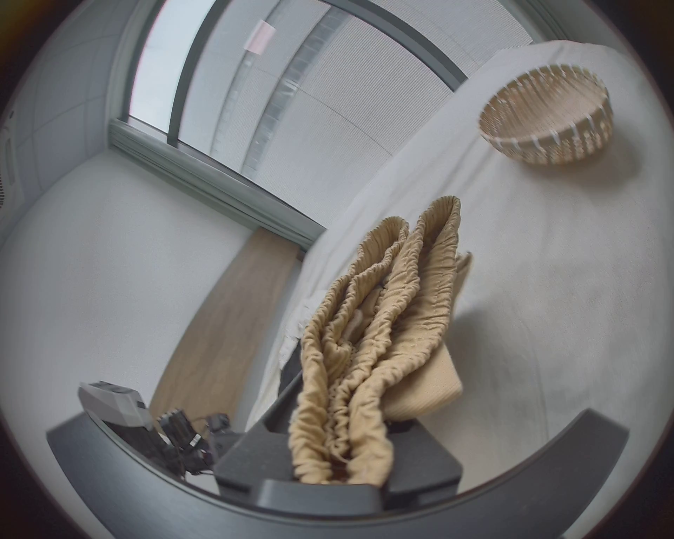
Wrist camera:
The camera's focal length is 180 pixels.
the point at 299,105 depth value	34 inches
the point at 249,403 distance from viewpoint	29 inches
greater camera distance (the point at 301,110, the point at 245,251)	The point at 245,251
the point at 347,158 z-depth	42 inches
